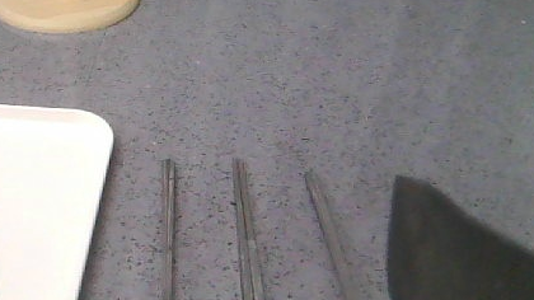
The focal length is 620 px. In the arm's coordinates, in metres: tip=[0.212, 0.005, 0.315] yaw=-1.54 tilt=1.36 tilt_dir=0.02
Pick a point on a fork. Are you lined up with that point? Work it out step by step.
Fork: at (167, 290)
Where the gripper would land if lowered straight down: below the image
Error right in the image ≈ -0.014 m
Error up in the image ≈ 0.150 m
Image right, in the arm's axes = (cos(yaw), sin(yaw)) = (cos(-1.54), sin(-1.54)) = (0.031, -1.000)
Image up, in the arm's axes = (-sin(yaw), cos(yaw)) = (1.000, 0.031)
Move = error right × image right + error up × image up = -0.014 × (0.031, -1.000) + 0.150 × (1.000, 0.031) = (0.150, 0.019) m
Target = tip + move = (0.212, 0.005) + (0.150, 0.019) = (0.362, 0.024) m
Length of the move = √(0.150² + 0.019²) = 0.151 m
Lined up (within 0.02 m)? 0.151 ≥ 0.02, so no
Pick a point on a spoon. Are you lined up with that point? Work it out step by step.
Spoon: at (345, 282)
Where the gripper would land if lowered straight down: below the image
Error right in the image ≈ 0.088 m
Error up in the image ≈ 0.157 m
Image right, in the arm's axes = (cos(yaw), sin(yaw)) = (cos(-1.54), sin(-1.54)) = (0.031, -1.000)
Image up, in the arm's axes = (-sin(yaw), cos(yaw)) = (1.000, 0.031)
Move = error right × image right + error up × image up = 0.088 × (0.031, -1.000) + 0.157 × (1.000, 0.031) = (0.160, -0.083) m
Target = tip + move = (0.212, 0.005) + (0.160, -0.083) = (0.372, -0.078) m
Length of the move = √(0.160² + (-0.083)²) = 0.180 m
Lined up (within 0.02 m)? 0.180 ≥ 0.02, so no
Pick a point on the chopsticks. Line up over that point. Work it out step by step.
Chopsticks: at (251, 277)
Where the gripper would land if lowered straight down: below the image
Error right in the image ≈ 0.034 m
Error up in the image ≈ 0.161 m
Image right, in the arm's axes = (cos(yaw), sin(yaw)) = (cos(-1.54), sin(-1.54)) = (0.031, -1.000)
Image up, in the arm's axes = (-sin(yaw), cos(yaw)) = (1.000, 0.031)
Move = error right × image right + error up × image up = 0.034 × (0.031, -1.000) + 0.161 × (1.000, 0.031) = (0.162, -0.029) m
Target = tip + move = (0.212, 0.005) + (0.162, -0.029) = (0.374, -0.024) m
Length of the move = √(0.162² + (-0.029)²) = 0.165 m
Lined up already (within 0.02 m)? 0.165 ≥ 0.02, so no
